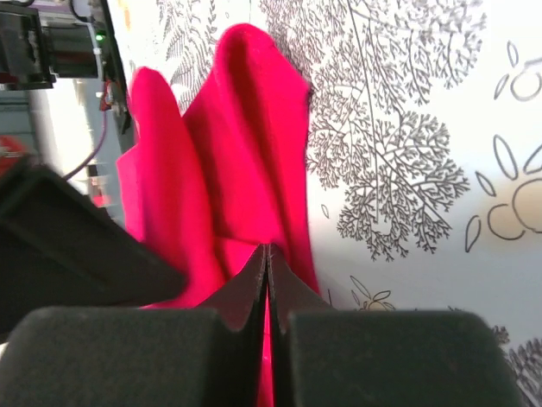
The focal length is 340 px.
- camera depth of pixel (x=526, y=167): 70 millimeters.
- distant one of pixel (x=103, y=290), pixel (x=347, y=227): Pixel (x=103, y=290).
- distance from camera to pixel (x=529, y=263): 72 millimeters.
